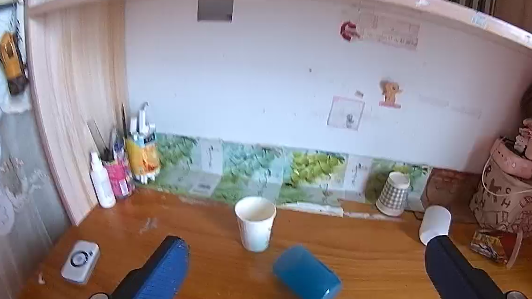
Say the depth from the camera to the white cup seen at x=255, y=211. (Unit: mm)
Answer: 514 mm
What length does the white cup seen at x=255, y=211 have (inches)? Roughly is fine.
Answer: 4 in
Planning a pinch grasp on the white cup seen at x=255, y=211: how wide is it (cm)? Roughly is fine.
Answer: 6 cm
